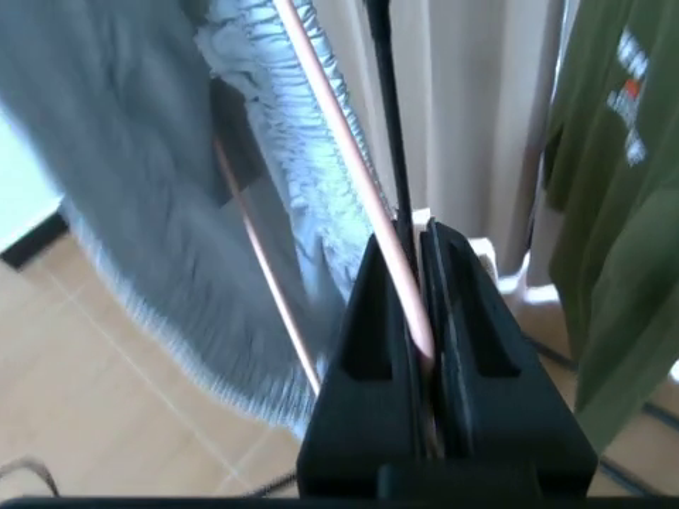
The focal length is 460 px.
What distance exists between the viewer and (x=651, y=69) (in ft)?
1.126

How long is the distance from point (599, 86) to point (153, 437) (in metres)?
1.107

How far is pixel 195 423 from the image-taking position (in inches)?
42.21

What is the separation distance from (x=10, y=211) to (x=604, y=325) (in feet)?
5.597

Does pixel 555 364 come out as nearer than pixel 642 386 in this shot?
No

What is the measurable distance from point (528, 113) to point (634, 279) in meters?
0.466

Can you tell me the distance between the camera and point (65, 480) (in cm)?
108.1

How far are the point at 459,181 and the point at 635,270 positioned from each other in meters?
0.628

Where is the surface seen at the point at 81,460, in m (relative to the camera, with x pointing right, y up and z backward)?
(-0.588, -0.472, -1.097)

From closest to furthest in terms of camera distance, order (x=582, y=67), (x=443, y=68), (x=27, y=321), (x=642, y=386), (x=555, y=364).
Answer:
(x=642, y=386)
(x=582, y=67)
(x=443, y=68)
(x=555, y=364)
(x=27, y=321)

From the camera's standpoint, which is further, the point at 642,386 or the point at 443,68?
the point at 443,68

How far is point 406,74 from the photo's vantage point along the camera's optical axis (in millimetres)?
787

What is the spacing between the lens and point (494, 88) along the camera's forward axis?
0.724 m

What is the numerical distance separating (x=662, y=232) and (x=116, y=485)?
1158 mm

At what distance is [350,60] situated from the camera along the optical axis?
2.841 ft

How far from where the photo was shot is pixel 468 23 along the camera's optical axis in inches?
24.96

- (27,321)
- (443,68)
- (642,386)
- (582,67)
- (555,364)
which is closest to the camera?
(642,386)

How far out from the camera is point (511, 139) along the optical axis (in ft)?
2.571

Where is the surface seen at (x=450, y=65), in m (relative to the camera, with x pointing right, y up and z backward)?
(0.172, 0.292, -0.696)

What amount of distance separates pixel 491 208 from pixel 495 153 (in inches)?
6.90

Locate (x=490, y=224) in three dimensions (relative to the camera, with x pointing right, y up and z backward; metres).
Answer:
(0.350, 0.070, -1.038)

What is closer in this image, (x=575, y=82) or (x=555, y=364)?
(x=575, y=82)

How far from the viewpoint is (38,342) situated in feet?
4.314
